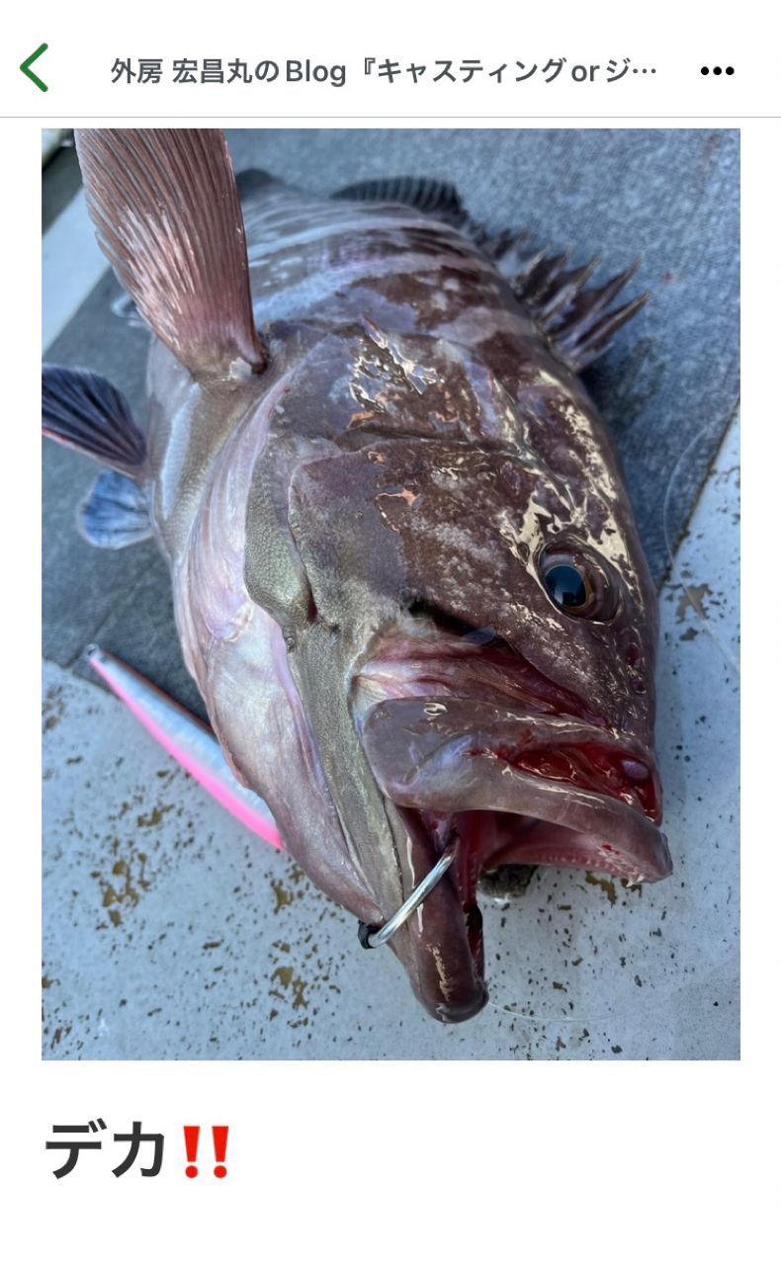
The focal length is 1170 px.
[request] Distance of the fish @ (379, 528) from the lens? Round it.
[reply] about 0.54m
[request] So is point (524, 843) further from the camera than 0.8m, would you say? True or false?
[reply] false
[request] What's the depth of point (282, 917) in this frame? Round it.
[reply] about 0.79m
